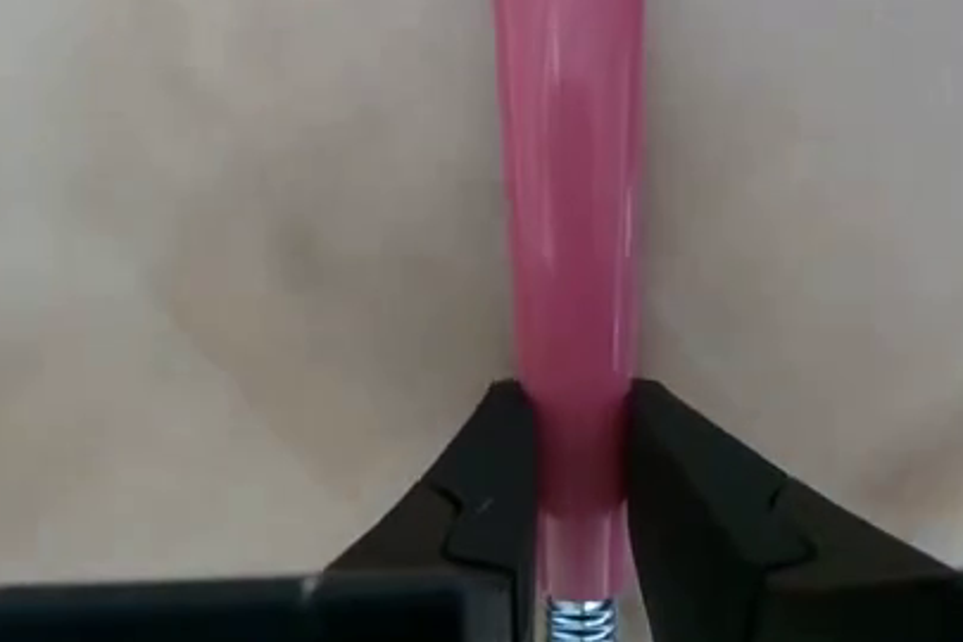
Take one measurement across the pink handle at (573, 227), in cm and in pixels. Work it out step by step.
Real size ≈ 1.4 cm
Edges: (510, 227), (631, 227)
Apparent size = 631 − 510 = 121 px
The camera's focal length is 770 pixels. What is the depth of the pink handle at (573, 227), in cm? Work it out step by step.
Depth = focal length × real size / apparent size = 770 × 1.4 / 121 = 8.9 cm
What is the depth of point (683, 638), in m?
0.078
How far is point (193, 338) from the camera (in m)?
0.115
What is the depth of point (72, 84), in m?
0.111
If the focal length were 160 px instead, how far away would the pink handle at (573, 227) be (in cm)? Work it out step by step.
Depth = focal length × real size / apparent size = 160 × 1.4 / 121 = 1.9 cm
